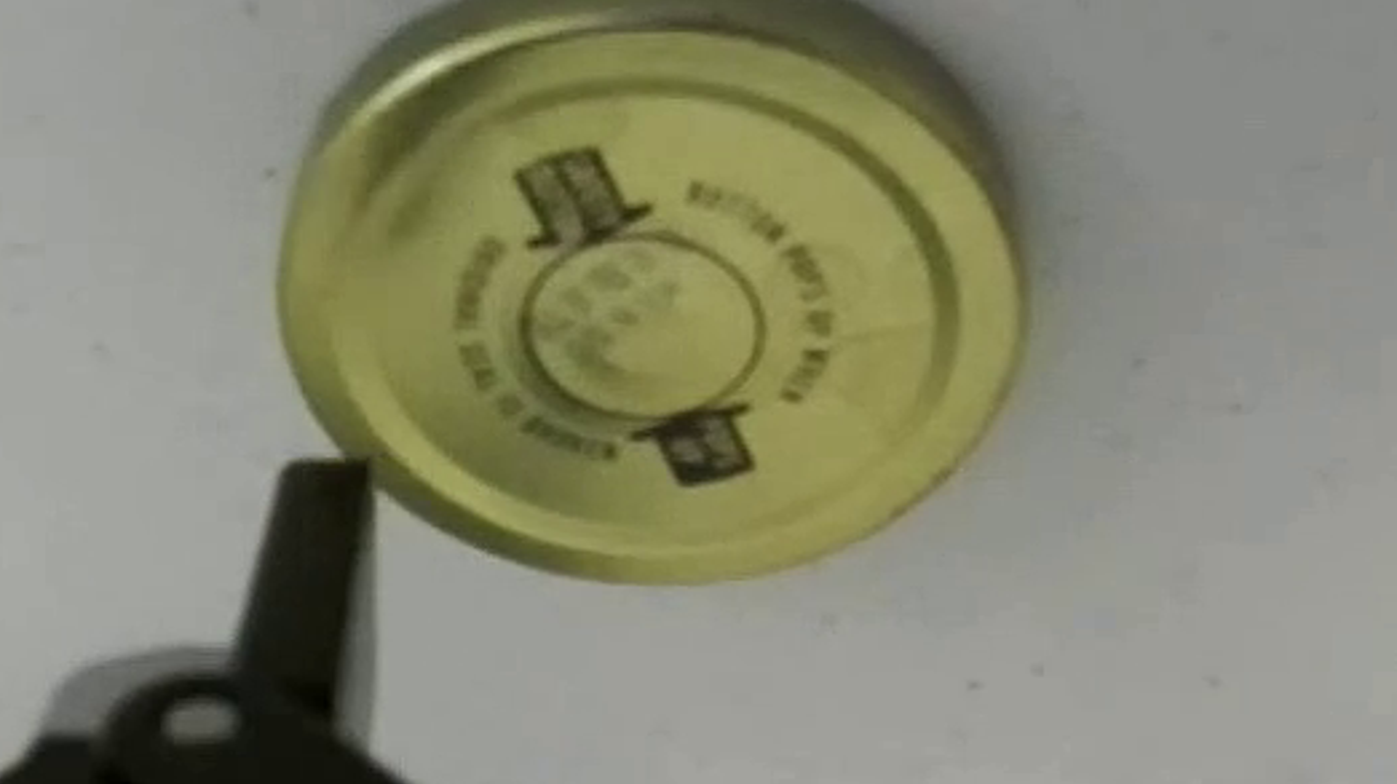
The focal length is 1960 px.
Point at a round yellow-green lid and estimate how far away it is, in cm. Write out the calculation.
Position in the image: (648, 290)
Edge pixels: (282, 268), (1018, 268)
Apparent size = 1018 − 282 = 736 px
True size ≈ 6.4 cm
Distance from the camera = focal length × true size ÷ apparent size = 1960 × 6.4 ÷ 736 = 17.0 cm
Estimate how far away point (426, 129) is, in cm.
16.4
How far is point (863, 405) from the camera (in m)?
0.180
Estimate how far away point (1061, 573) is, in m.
0.207
